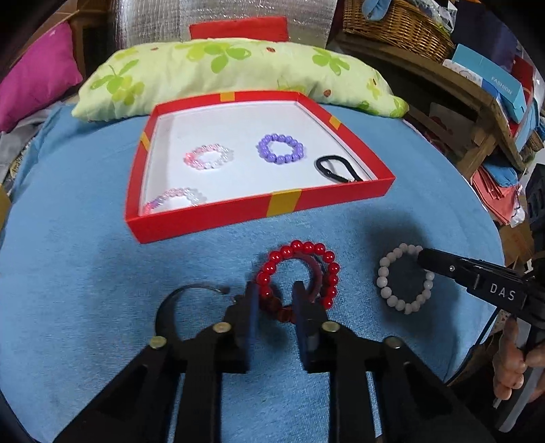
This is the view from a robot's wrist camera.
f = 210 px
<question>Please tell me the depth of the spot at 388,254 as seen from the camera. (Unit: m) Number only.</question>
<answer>0.167</answer>
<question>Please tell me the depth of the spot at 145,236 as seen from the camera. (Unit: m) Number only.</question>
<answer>0.143</answer>
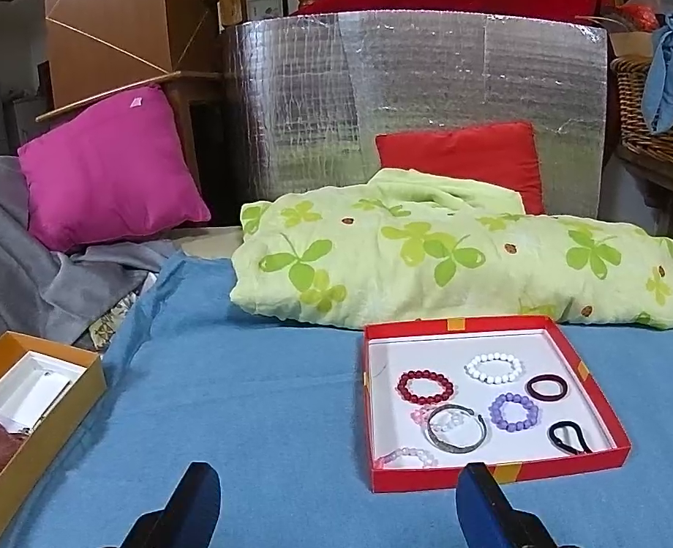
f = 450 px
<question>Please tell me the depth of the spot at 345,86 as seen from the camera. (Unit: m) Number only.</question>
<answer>1.118</answer>
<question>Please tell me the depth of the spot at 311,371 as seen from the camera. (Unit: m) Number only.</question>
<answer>0.564</answer>
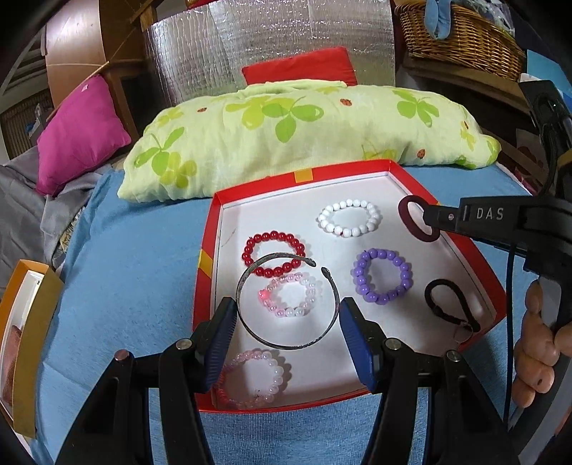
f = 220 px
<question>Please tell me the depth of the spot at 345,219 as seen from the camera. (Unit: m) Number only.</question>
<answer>0.244</answer>
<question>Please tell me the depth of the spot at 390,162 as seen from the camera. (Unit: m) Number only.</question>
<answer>0.284</answer>
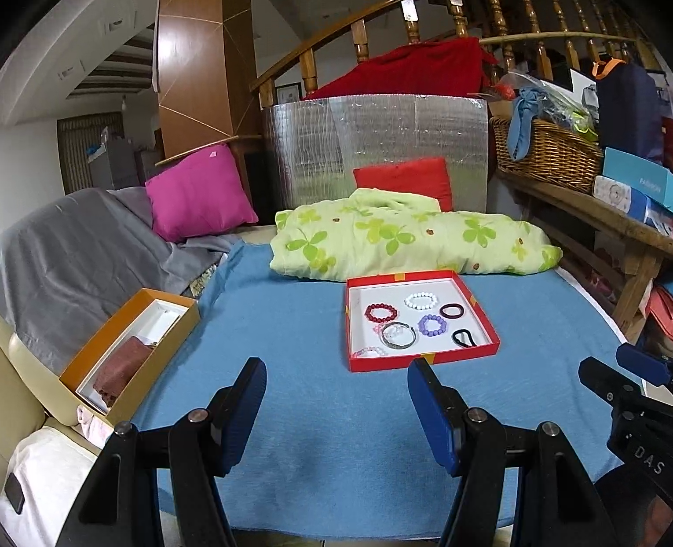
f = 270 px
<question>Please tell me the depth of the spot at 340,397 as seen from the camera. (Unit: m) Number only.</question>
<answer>0.376</answer>
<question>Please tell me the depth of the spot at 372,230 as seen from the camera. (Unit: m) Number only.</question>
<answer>0.666</answer>
